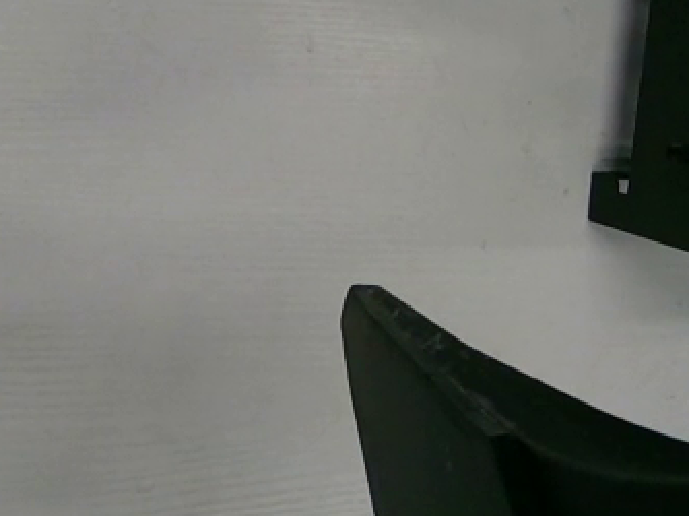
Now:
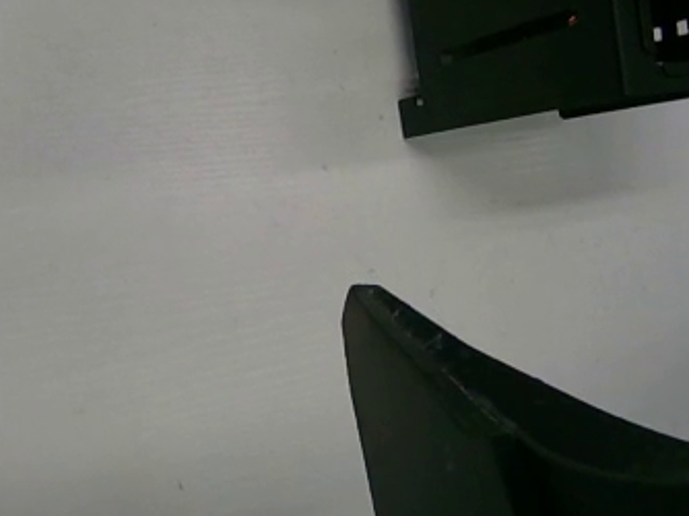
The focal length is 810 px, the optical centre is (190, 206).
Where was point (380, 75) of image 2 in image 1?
[579, 138]
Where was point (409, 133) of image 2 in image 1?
[597, 217]
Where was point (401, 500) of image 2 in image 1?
on the gripper
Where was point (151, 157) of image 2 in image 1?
[275, 216]
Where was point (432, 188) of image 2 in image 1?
[606, 282]
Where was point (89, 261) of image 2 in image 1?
[181, 329]
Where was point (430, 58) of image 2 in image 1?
[655, 144]
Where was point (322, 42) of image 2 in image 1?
[516, 90]
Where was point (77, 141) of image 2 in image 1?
[189, 188]
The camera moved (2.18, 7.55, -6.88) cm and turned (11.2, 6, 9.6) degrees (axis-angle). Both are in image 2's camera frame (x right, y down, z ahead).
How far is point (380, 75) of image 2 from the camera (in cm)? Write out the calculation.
In image 1: (579, 138)
Lens distortion: small
Corrected for the turn = (579, 138) rotated by (-11.2, -6, -9.6) degrees = (475, 241)
Parallax in y = 241 - 75 = 166 px
Pixels from centre = 241 - 206 = 35 px
Depth = (focal length × move down - pixels from centre × move ahead) / parallax = (810 × 7.55 - 35 × (-6.88)) / 166 = (6115.5 - (-240.8)) / 166 = 6356.3 / 166 = 38.3 cm
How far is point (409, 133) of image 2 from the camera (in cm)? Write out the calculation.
In image 1: (597, 217)
Lens distortion: small
Corrected for the turn = (597, 217) rotated by (-11.2, -6, -9.6) degrees = (510, 313)
Parallax in y = 313 - 133 = 180 px
Pixels from centre = 313 - 206 = 107 px
Depth = (focal length × move down - pixels from centre × move ahead) / parallax = (810 × 7.55 - 107 × (-6.88)) / 180 = (6115.5 - (-736.16)) / 180 = 6851.66 / 180 = 38.1 cm
